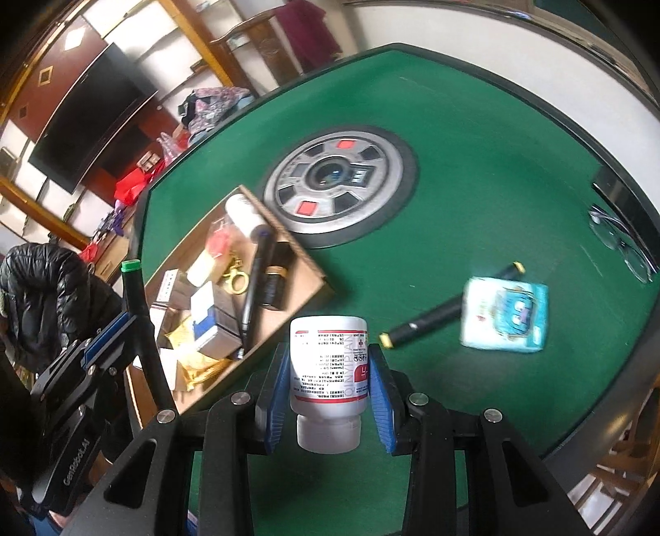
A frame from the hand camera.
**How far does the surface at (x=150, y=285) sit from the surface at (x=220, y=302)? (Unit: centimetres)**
17.2 cm

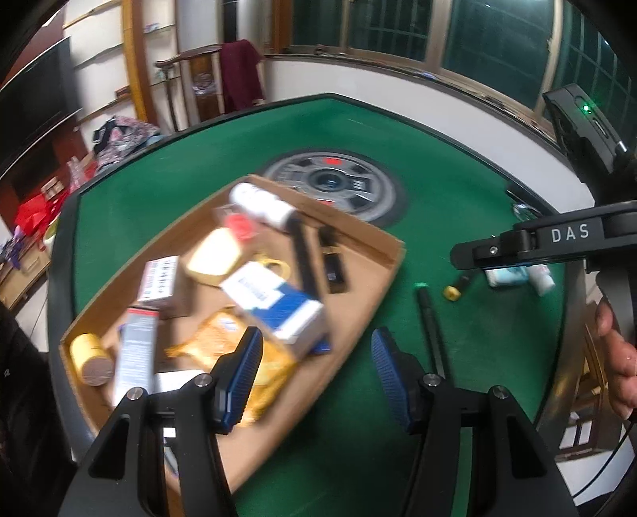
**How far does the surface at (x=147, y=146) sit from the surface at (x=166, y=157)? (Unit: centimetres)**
12.7 cm

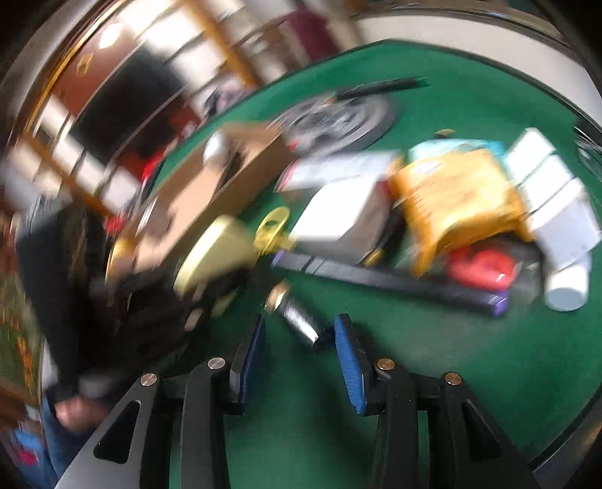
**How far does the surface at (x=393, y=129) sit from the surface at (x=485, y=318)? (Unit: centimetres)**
18.0 cm

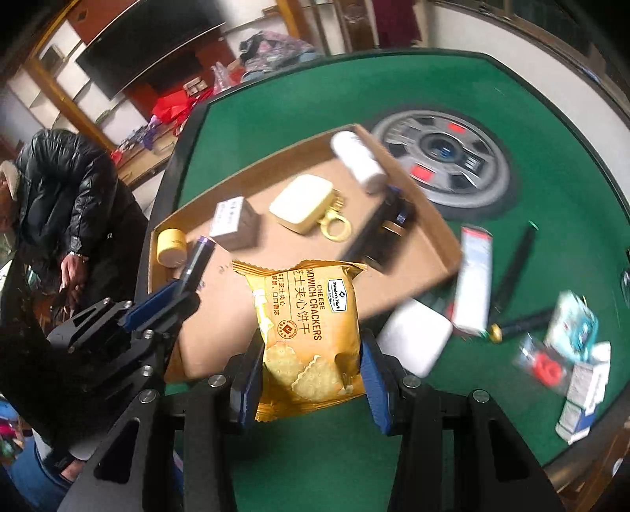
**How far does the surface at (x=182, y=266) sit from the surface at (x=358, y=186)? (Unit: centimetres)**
23.7 cm

